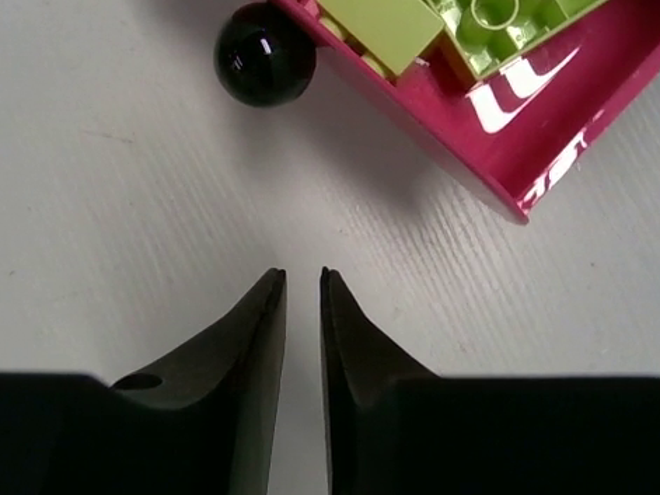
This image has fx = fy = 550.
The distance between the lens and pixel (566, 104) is 16.0 centimeters.
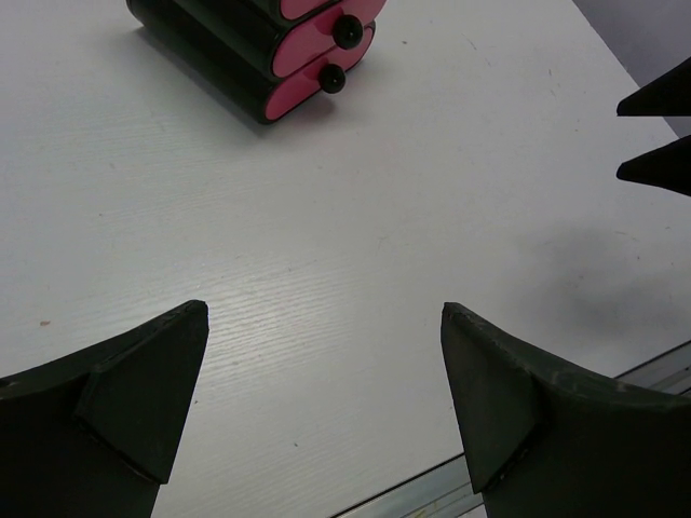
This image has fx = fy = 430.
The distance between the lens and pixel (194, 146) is 42.2 centimeters.
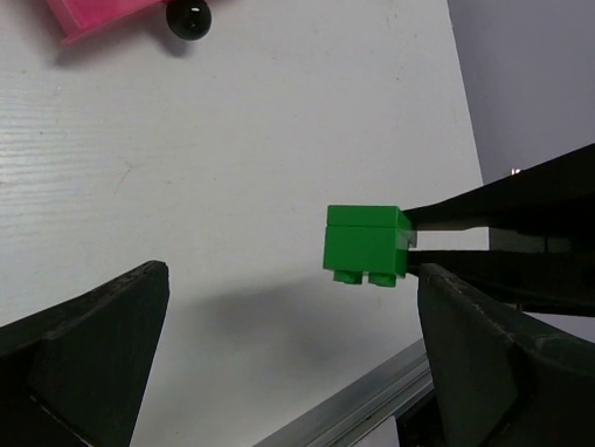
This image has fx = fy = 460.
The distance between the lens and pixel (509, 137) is 70.7 centimeters.
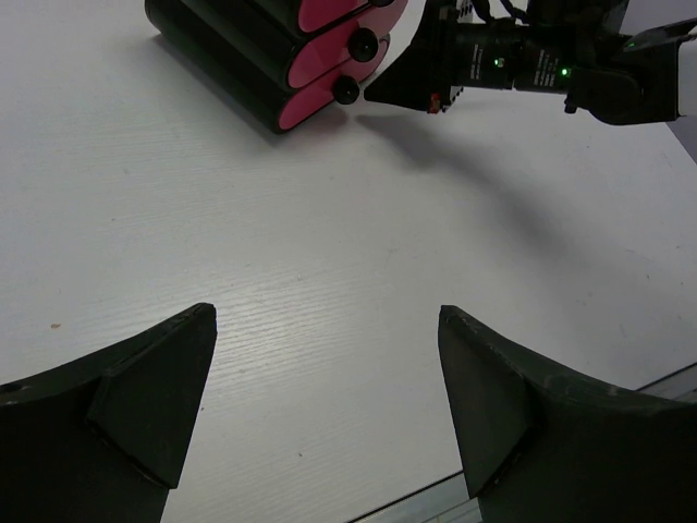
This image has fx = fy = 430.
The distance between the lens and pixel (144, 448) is 9.8 centimeters.
